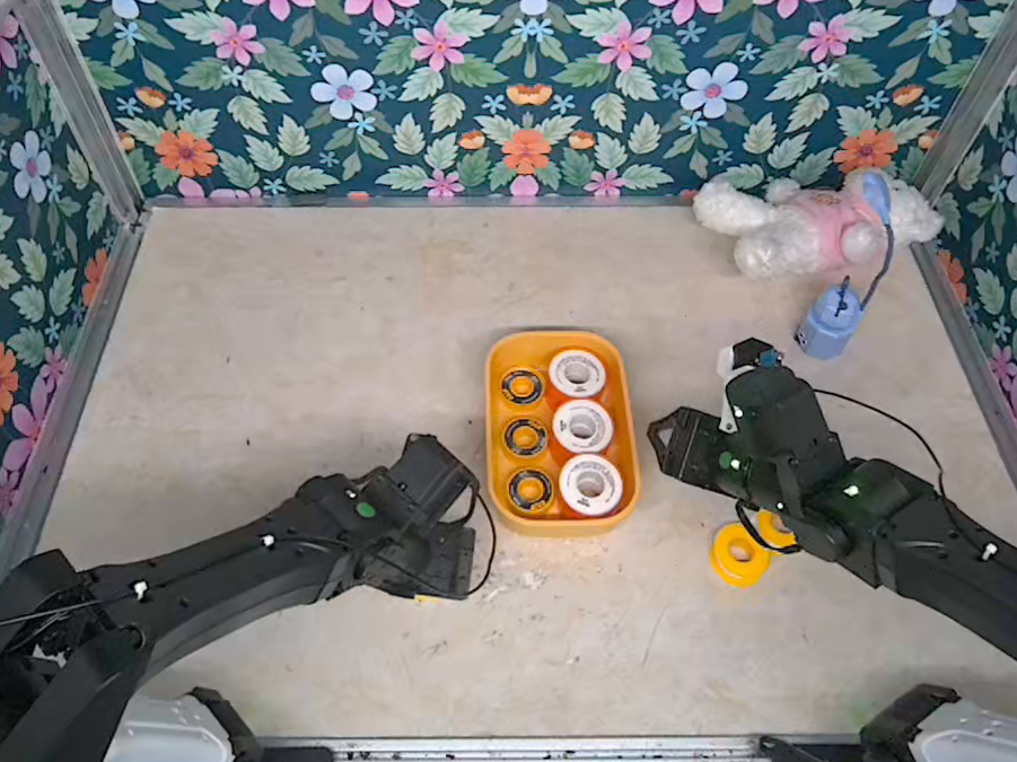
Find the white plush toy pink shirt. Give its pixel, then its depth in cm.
(780, 229), 105.7 cm
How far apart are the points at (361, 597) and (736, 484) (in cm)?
41.0
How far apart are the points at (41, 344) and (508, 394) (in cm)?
60.1
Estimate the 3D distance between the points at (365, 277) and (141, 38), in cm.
41.5
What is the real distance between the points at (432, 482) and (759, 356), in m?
0.326
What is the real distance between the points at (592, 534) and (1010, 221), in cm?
68.1
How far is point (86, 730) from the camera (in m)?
0.427
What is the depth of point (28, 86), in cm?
101.9
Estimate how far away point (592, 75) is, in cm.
110.0
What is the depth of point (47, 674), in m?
0.491
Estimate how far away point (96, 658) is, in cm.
42.6
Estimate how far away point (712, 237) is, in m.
1.160
